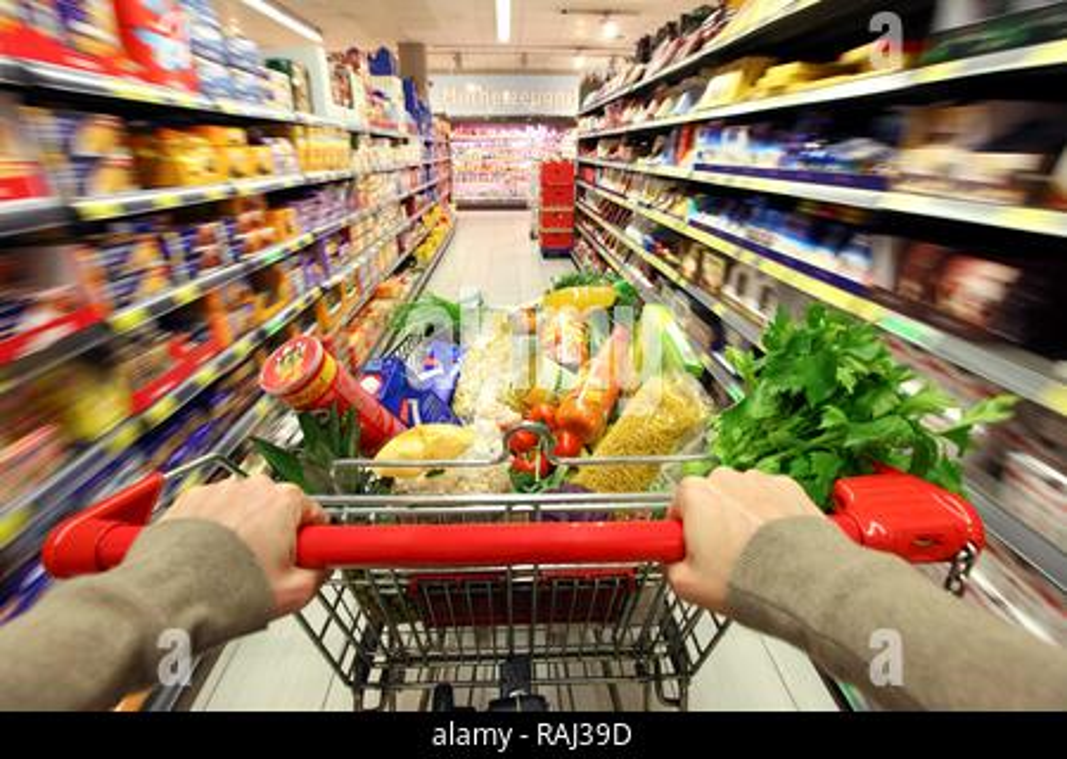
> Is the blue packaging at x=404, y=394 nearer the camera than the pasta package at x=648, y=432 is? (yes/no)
no
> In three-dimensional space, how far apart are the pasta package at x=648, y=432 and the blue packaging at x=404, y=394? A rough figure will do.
About 31 centimetres.
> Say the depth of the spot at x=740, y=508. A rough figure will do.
It's about 34 centimetres away.
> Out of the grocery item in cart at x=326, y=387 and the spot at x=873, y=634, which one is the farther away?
The more distant is the grocery item in cart at x=326, y=387.
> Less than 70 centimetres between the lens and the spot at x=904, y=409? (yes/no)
yes
